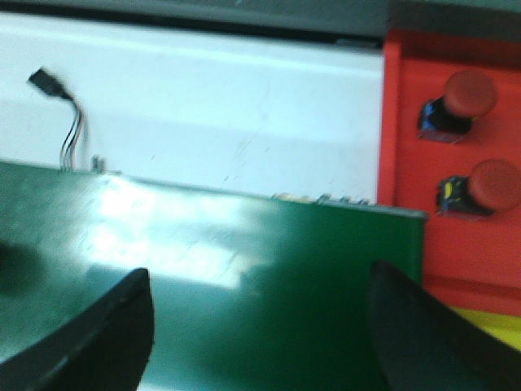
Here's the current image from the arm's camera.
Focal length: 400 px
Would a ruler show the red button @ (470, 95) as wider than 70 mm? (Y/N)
N.
